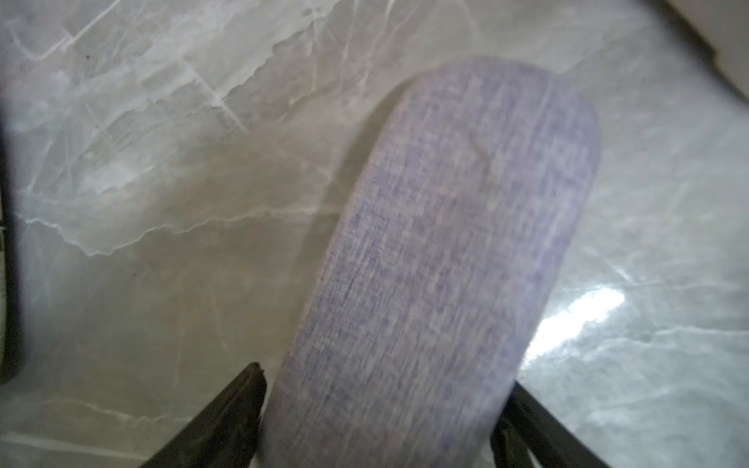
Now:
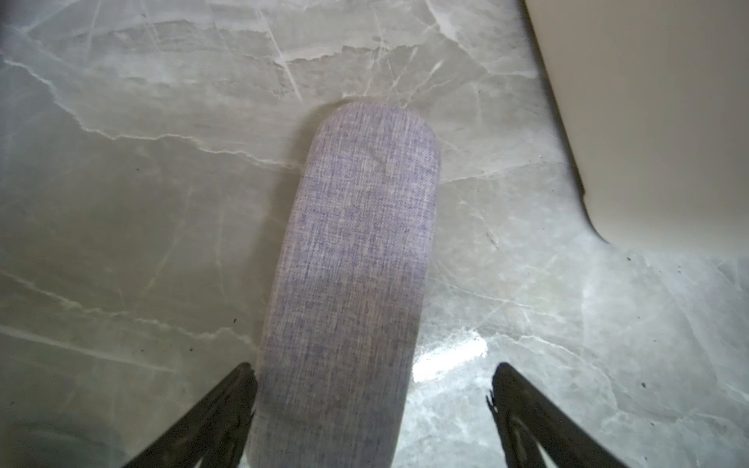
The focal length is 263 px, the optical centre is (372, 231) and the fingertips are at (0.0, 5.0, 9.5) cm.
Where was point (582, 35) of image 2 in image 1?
out of view
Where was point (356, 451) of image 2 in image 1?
out of view
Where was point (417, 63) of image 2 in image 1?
[365, 11]
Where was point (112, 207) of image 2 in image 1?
[127, 318]
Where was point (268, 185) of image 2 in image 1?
[245, 244]
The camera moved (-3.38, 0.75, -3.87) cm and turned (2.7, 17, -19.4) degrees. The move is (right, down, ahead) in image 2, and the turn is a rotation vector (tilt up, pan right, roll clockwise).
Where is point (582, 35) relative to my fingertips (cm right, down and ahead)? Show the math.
Match in image 1: out of view, so can't triangulate
Depth ≈ 12.8 cm
Right of the camera ≈ 10.2 cm
Down from the camera ≈ -9.0 cm
From the fingertips = (right, down, depth) - fingertips = (10.2, -9.0, 12.8) - (0.0, 5.0, 9.5) = (10.2, -14.0, 3.3) cm
Is that point where the fingertips would close? no
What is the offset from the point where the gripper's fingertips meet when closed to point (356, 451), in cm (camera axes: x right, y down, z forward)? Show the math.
Match in image 1: out of view, so can't triangulate
Depth ≈ 10.2 cm
Right of the camera ≈ -0.6 cm
Down from the camera ≈ 8.0 cm
From the fingertips = (right, down, depth) - fingertips = (-0.6, 8.0, 10.2) - (0.0, 5.0, 9.5) = (-0.6, 3.0, 0.7) cm
Is that point where the fingertips would close? no
